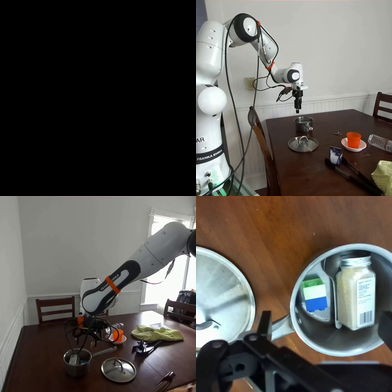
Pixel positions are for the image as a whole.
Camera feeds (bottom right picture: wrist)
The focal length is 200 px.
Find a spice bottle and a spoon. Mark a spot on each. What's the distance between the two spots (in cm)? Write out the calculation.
Spice bottle: pixel (355, 296), depth ≈ 27.4 cm
Spoon: pixel (334, 299), depth ≈ 31.1 cm
Difference in the image plane ≈ 2.2 cm
Depth difference = 31.1 − 27.4 = 3.7 cm
Distance = √(difference in the image plane² + depth difference²) = √(2.2² + 3.7²) = 4.3 cm
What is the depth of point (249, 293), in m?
0.318
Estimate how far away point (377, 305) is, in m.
0.304
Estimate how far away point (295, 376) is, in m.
0.079
